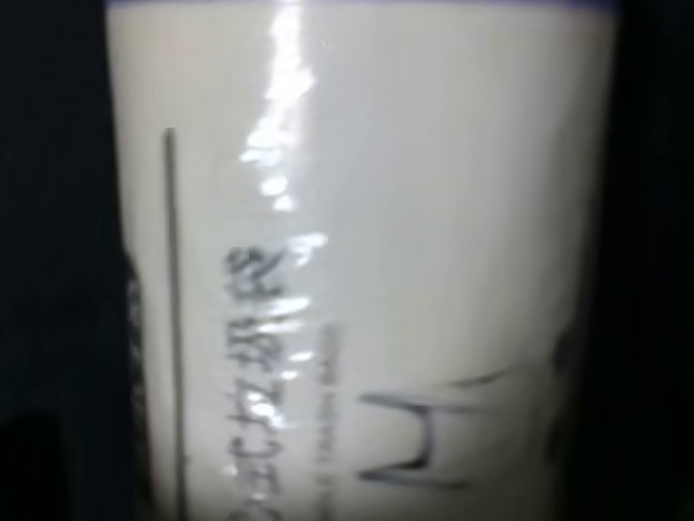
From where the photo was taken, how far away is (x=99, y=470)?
165 mm

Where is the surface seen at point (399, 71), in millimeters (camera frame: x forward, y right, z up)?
(77, 5, 19)

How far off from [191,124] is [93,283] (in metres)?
0.082

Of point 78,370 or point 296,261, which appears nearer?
point 296,261

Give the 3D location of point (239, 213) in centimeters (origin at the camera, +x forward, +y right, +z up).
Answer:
(8.2, -1.2, 0.5)

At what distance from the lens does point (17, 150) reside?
0.481 ft

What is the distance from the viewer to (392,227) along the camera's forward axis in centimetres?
8.1

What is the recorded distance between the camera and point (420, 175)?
0.262ft

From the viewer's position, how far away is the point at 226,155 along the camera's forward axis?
8.1 centimetres

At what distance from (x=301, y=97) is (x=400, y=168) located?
0.013 metres

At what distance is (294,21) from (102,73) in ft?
0.257

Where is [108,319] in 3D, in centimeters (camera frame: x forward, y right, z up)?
(15.6, -5.0, -1.2)

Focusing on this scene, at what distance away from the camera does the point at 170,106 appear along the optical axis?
0.083 meters

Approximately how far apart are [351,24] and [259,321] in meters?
0.033

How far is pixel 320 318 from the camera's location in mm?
83

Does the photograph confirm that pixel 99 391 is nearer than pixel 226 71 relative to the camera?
No

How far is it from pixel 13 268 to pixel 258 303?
0.091 metres

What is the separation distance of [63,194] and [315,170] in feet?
0.287

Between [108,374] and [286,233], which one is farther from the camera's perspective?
[108,374]

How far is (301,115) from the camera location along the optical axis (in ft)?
0.258

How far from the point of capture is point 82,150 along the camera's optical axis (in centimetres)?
14.7
